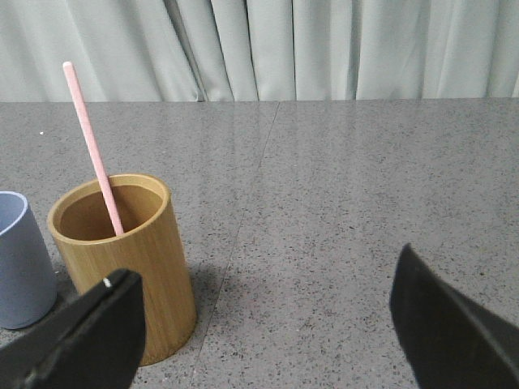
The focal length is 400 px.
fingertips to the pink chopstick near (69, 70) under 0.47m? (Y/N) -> Y
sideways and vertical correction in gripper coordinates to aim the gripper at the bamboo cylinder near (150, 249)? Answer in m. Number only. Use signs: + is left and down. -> 0.075, 0.062
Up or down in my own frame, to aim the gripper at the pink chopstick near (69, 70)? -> up
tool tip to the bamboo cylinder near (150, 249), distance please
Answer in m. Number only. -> 0.167
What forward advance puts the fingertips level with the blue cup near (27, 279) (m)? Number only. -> 0.185
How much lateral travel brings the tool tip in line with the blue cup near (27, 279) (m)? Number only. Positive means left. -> 0.193
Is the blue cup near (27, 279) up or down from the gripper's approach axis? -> down
